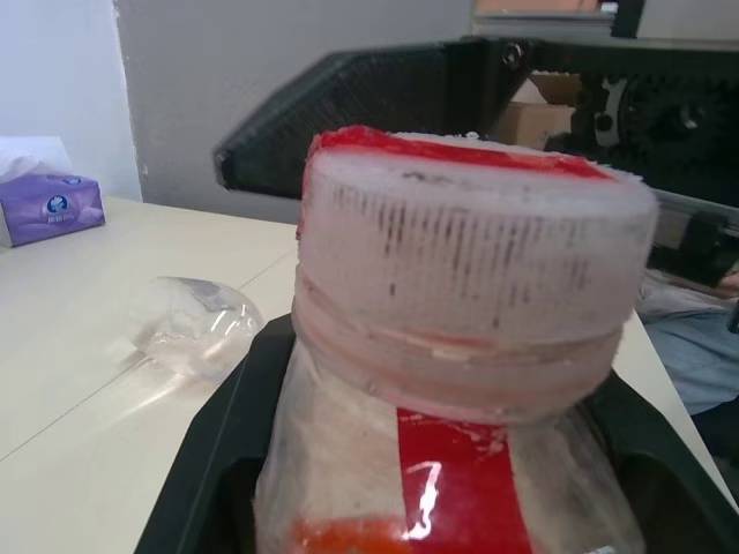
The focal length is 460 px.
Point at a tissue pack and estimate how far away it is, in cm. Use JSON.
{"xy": [42, 207], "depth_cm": 52.6}
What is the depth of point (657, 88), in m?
0.09
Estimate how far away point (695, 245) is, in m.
0.09
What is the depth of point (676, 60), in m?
0.09
